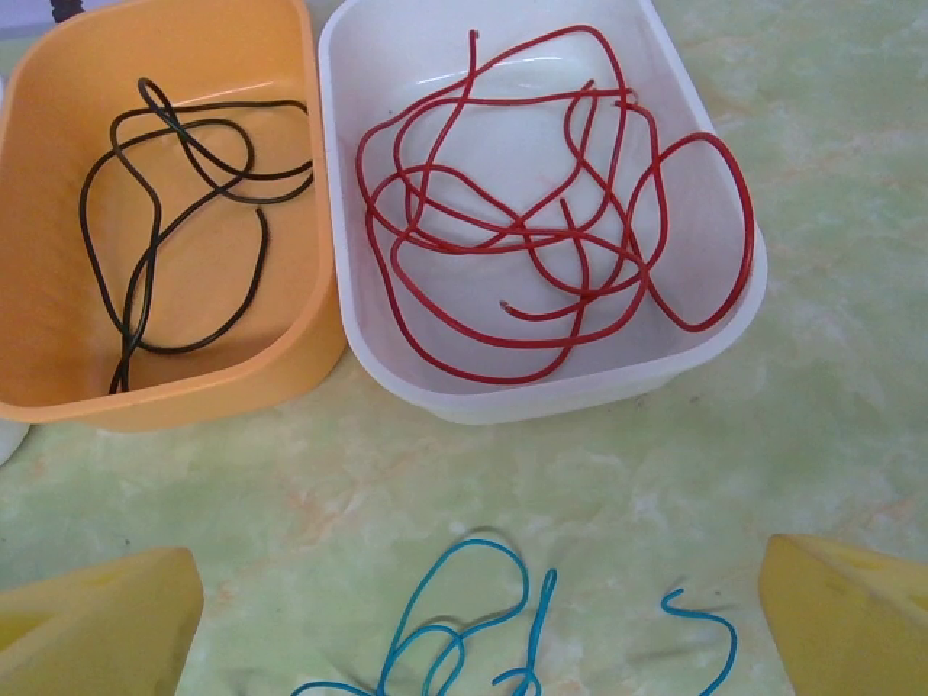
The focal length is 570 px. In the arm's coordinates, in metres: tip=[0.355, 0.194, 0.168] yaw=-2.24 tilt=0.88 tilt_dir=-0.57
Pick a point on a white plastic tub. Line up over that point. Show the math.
White plastic tub: at (387, 51)
Where the gripper would land: (524, 595)
Error right in the picture ≈ -0.057 m
Error up in the picture ≈ 0.282 m
Picture right, in the arm's axes = (cos(yaw), sin(yaw)) = (cos(-2.24), sin(-2.24)) = (-0.620, -0.784)
Picture up, in the arm's axes = (-sin(yaw), cos(yaw)) = (0.784, -0.620)
Move = error right * picture right + error up * picture up = -0.057 * (-0.620, -0.784) + 0.282 * (0.784, -0.620) = (0.256, -0.130) m
Goal = tip + move = (0.355, 0.194) + (0.256, -0.130) = (0.611, 0.064) m
Distance to move = sqrt(0.256^2 + (-0.130)^2) = 0.287 m
Lined up before moving (within 0.02 m)? 0.287 >= 0.02, so no
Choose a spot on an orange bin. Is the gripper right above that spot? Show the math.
Orange bin: at (205, 50)
Where the gripper would land: (524, 595)
Error right in the picture ≈ -0.170 m
Error up in the picture ≈ 0.302 m
Picture right, in the arm's axes = (cos(yaw), sin(yaw)) = (cos(-2.24), sin(-2.24)) = (-0.620, -0.784)
Picture up, in the arm's axes = (-sin(yaw), cos(yaw)) = (0.784, -0.620)
Move = error right * picture right + error up * picture up = -0.170 * (-0.620, -0.784) + 0.302 * (0.784, -0.620) = (0.342, -0.054) m
Goal = tip + move = (0.355, 0.194) + (0.342, -0.054) = (0.697, 0.140) m
Distance to move = sqrt(0.342^2 + (-0.054)^2) = 0.346 m
Lined up (within 0.02 m)? 0.346 >= 0.02, so no
